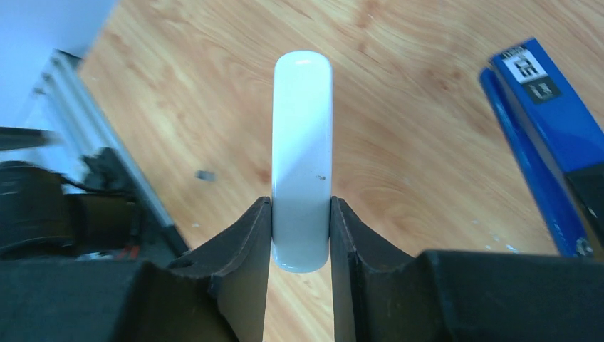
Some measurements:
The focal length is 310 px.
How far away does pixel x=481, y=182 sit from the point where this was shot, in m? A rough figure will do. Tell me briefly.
0.21 metres or so.
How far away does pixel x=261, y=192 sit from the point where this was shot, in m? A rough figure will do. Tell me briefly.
0.29 metres or so.
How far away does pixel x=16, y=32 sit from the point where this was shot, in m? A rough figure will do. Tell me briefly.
0.42 metres or so.
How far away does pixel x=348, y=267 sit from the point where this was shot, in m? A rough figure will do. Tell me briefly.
0.08 metres or so.
